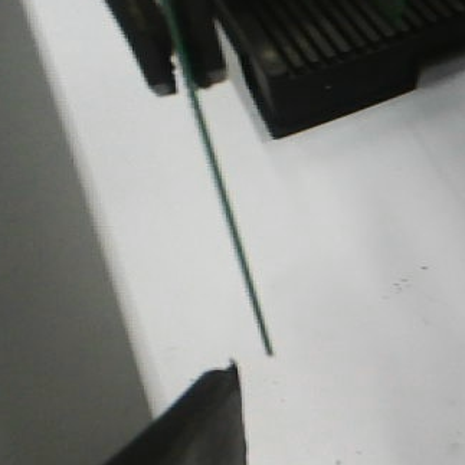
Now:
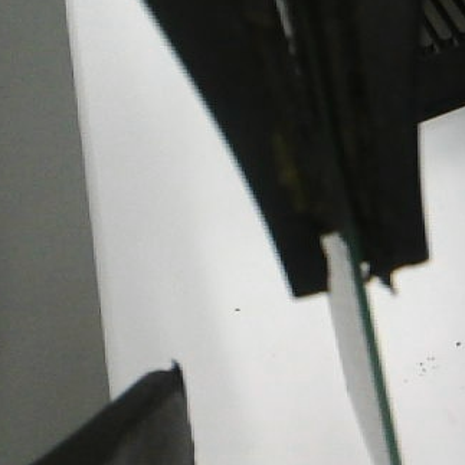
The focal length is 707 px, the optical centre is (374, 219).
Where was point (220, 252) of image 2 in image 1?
[214, 212]
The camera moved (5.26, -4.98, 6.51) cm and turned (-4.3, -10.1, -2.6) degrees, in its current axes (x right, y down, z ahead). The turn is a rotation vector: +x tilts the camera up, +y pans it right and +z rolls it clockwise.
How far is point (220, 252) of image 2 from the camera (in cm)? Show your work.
Same point in image 1: (214, 212)
Lens distortion: small
Corrected for the turn = (214, 212) rotated by (4.3, 10.1, 2.6) degrees = (343, 155)
Shift in x = 343 − 220 = 123 px
Pixels from centre = 343 − 374 = -31 px
Depth = (focal length × move right − pixels from centre × move ahead) ÷ shift = (707 × 5.26 − (-31) × 6.51) ÷ 123 = (3718.82 − (-201.81)) ÷ 123 = 3920.63 ÷ 123 = 31.9 cm
